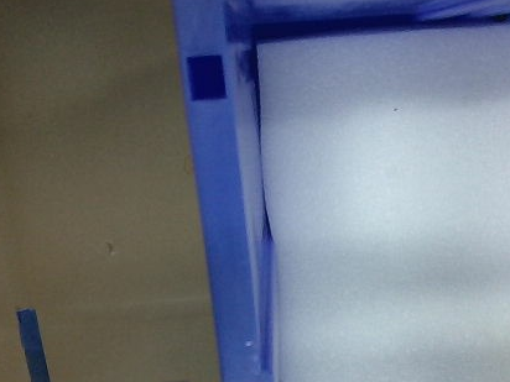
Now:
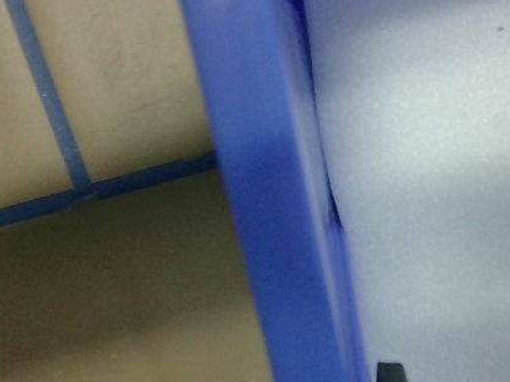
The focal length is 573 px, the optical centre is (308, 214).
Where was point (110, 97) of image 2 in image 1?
out of view
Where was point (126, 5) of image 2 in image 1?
out of view
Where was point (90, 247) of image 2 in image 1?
out of view
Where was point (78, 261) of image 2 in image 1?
out of view
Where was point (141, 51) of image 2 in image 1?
out of view
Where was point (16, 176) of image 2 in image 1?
out of view
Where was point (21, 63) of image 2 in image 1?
out of view
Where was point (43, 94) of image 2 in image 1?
out of view
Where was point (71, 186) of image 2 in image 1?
out of view
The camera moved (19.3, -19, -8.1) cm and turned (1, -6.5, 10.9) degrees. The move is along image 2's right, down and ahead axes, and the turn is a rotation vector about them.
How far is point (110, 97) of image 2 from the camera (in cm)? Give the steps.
Same point in image 1: out of view, so can't triangulate
Depth ≈ 30.2 cm
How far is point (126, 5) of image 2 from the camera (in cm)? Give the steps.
Same point in image 1: out of view, so can't triangulate
Depth ≈ 29.1 cm
